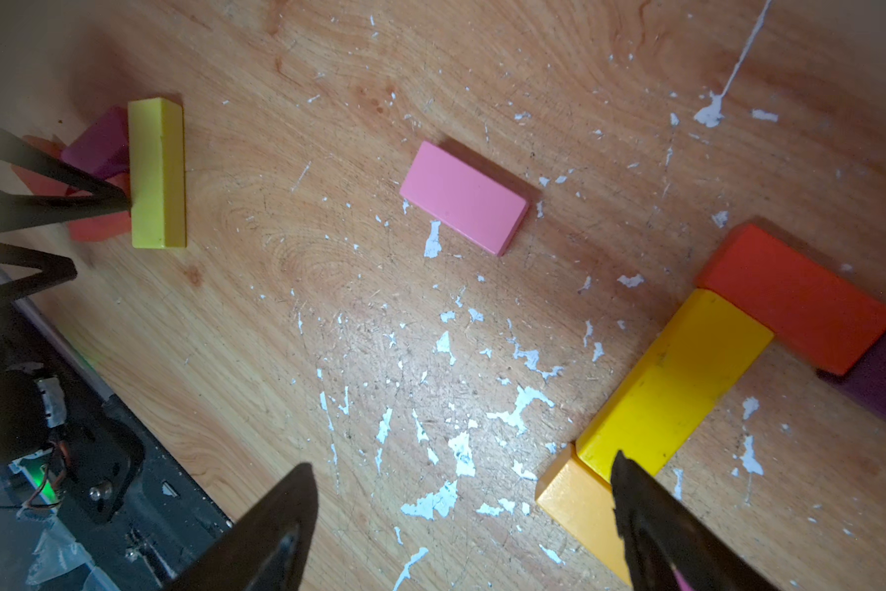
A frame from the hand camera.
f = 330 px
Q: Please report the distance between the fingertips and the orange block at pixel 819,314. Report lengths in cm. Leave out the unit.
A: 15
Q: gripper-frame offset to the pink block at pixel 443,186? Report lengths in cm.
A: 1 left, 6 up, 11 forward
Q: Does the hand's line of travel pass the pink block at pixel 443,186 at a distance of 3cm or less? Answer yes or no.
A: no
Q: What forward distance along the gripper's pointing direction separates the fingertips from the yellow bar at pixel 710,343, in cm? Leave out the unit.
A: 5
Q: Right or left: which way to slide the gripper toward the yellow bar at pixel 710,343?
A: right
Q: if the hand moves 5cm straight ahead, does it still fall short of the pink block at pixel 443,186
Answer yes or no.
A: yes
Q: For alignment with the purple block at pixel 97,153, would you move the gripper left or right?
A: left
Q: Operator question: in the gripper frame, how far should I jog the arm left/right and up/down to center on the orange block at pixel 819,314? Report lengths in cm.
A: 14 right, 2 up
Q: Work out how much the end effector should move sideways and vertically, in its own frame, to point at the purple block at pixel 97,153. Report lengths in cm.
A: 25 left, 6 up
